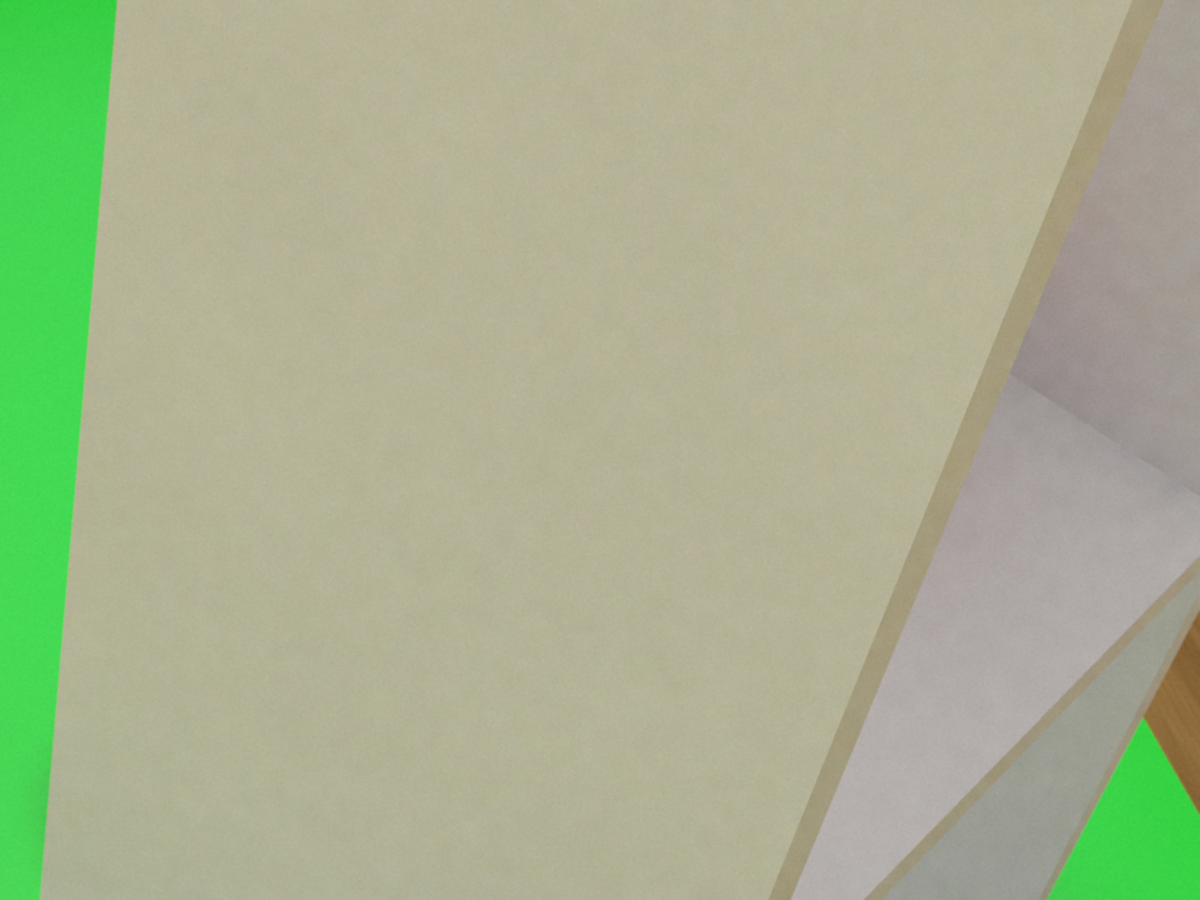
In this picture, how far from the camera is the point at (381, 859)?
About 508 mm
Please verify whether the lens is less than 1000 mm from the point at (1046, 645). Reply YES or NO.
YES
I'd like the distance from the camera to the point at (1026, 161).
About 335 mm
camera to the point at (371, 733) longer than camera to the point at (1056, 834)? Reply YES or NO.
NO
